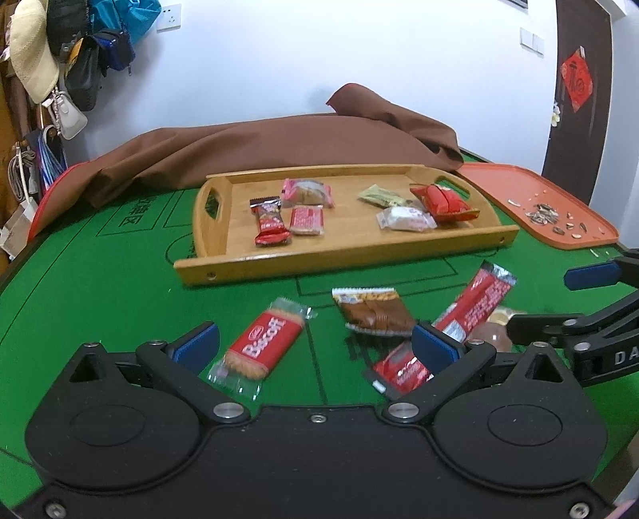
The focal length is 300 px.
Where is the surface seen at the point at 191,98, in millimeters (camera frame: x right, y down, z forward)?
(-426, -513, 838)

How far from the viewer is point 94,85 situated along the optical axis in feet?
1.703

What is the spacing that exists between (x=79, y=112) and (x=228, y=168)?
0.519 m

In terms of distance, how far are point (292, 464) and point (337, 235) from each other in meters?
0.278

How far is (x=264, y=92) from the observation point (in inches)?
34.56

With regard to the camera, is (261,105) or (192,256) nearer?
(192,256)

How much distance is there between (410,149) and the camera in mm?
552

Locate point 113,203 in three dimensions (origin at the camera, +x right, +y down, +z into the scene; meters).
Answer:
(-0.361, -0.086, 0.431)

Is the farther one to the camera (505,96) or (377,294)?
(505,96)

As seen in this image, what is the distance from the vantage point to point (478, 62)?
895 millimetres

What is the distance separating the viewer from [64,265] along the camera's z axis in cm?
27.5

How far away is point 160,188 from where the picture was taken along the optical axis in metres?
0.465

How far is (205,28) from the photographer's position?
716 millimetres

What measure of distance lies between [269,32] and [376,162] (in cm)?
66.3

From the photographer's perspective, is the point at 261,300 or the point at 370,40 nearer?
the point at 261,300

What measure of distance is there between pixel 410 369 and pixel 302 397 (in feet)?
0.228

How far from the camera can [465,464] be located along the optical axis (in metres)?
0.039

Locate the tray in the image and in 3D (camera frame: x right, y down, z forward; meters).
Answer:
(344, 256), at (0.023, 0.004, 0.268)
